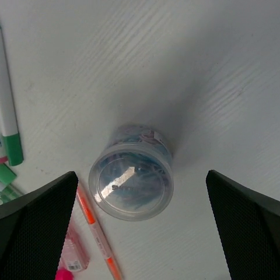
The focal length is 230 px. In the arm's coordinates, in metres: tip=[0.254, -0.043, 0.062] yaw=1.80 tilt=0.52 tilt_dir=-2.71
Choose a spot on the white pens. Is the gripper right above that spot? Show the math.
White pens: at (1, 94)
Spot straight below the gripper: (143, 166)
Gap right in the image ~ -0.123 m
Gap up in the image ~ 0.040 m
Image right, in the arm's axes = (cos(yaw), sin(yaw)) = (cos(1.80), sin(1.80)) = (-0.227, 0.974)
Image up, in the arm's axes = (-sin(yaw), cos(yaw)) = (-0.974, -0.227)
Move = gap right * image right + gap up * image up = -0.123 * (-0.227, 0.974) + 0.040 * (-0.974, -0.227) = (-0.011, -0.129) m
Goal = tip + move = (0.254, -0.043) + (-0.011, -0.129) = (0.243, -0.172) m
Length of the move = sqrt((-0.011)**2 + (-0.129)**2) = 0.129 m
Lined up (within 0.02 m)? 0.129 >= 0.02, so no
